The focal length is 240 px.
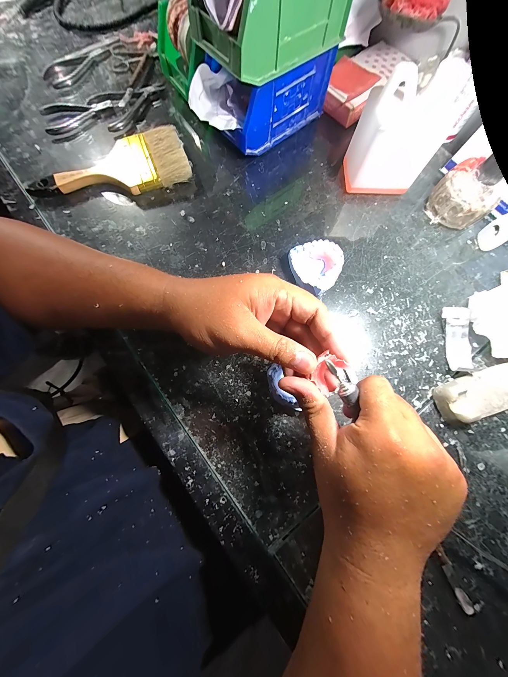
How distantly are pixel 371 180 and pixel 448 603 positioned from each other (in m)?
0.487

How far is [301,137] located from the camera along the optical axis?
0.385 m

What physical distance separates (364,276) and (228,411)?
0.823ft

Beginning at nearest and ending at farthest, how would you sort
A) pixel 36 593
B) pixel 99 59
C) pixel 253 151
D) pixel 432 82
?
1. pixel 36 593
2. pixel 432 82
3. pixel 253 151
4. pixel 99 59

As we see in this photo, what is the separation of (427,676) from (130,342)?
442 millimetres

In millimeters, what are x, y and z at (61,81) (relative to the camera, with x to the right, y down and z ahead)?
(-321, -430, 397)

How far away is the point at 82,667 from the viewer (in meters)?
0.147

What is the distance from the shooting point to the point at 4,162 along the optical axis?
0.357 m

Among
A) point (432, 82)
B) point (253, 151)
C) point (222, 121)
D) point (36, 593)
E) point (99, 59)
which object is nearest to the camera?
point (36, 593)

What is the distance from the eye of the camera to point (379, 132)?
0.273 meters

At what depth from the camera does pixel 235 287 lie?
0.632 feet

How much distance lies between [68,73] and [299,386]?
0.640 metres

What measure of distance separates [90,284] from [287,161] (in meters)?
0.339

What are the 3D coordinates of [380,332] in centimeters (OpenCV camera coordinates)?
(16.1, -0.7, 30.3)

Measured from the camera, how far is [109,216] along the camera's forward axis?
0.338m

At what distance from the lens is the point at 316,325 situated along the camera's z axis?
202 millimetres

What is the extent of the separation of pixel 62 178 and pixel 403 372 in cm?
52.7

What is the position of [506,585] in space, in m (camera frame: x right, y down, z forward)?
(0.251, 0.246, 0.236)

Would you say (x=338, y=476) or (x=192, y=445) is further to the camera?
(x=192, y=445)

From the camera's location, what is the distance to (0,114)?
1.287 feet

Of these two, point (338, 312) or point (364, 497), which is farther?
point (338, 312)

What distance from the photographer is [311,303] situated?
0.200 meters
